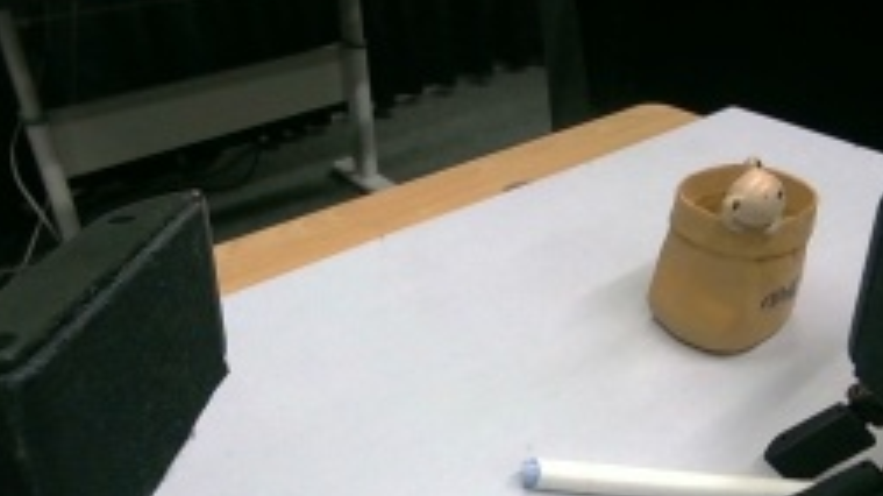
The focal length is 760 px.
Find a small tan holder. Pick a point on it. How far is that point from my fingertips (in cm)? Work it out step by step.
Where the fingertips would meet: at (551, 276), depth: about 11.2 cm
Small tan holder: at (724, 288), depth: about 38.8 cm
Forward = object depth - fingertip depth = 38.8 - 11.2 = 27.6 cm
Right of the fingertips: about 11.3 cm
Down from the fingertips: about 1.1 cm
Straight-line distance = sqrt(forward^2 + right^2 + down^2) = sqrt(27.6^2 + 11.3^2 + 1.1^2) = 29.8 cm
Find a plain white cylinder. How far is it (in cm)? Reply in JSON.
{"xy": [549, 476], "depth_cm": 32.6}
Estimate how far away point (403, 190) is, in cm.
63.5
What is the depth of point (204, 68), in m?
2.13
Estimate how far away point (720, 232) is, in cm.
37.7
